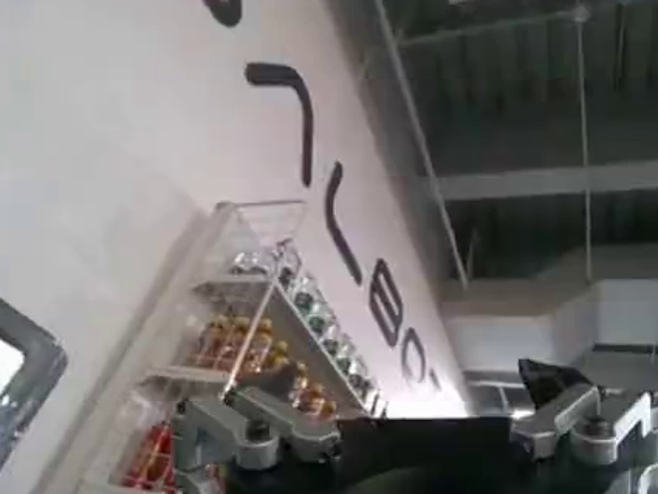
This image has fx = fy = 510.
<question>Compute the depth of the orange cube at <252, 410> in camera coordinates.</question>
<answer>not in this picture</answer>
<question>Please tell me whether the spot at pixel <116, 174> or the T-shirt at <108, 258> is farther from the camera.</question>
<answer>not in frame</answer>
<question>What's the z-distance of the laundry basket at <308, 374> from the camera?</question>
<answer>no laundry basket visible</answer>
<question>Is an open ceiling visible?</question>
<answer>yes</answer>
